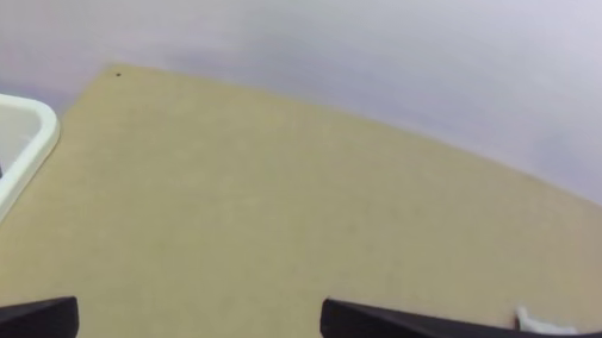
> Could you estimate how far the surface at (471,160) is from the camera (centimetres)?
50.9
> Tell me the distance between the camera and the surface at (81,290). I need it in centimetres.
25.1
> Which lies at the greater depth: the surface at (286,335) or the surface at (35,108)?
surface at (35,108)
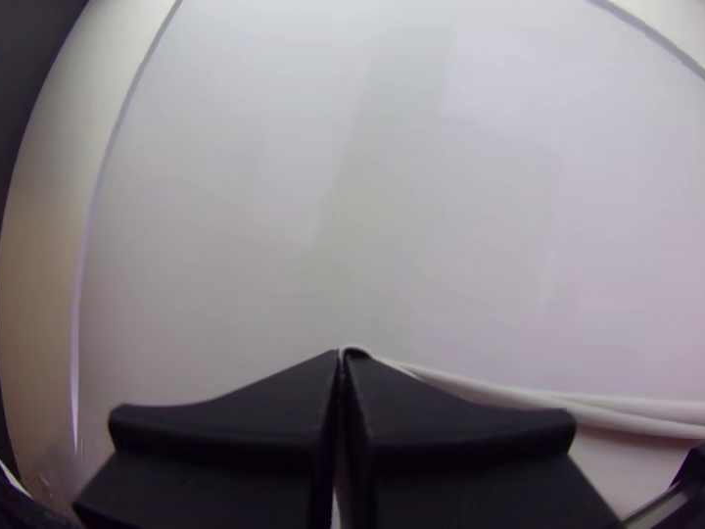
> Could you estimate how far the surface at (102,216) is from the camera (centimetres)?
54.3
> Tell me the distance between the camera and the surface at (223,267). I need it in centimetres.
49.2
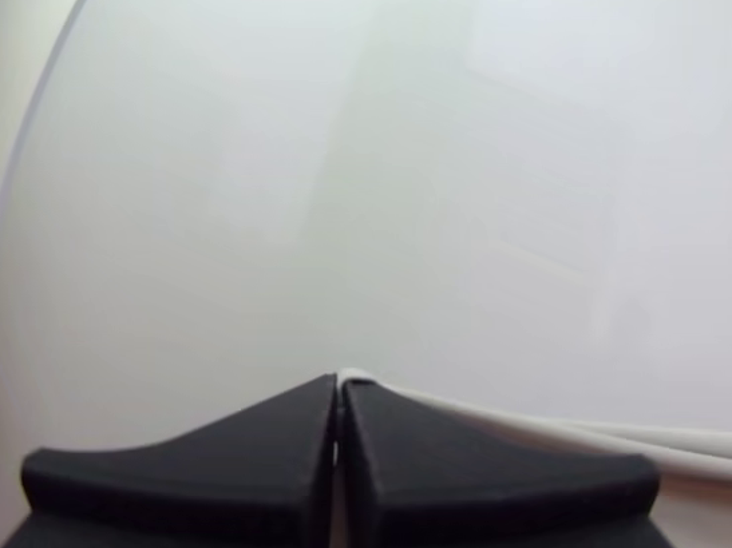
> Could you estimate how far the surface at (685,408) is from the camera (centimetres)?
43.9
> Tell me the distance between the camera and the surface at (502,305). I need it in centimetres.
47.2
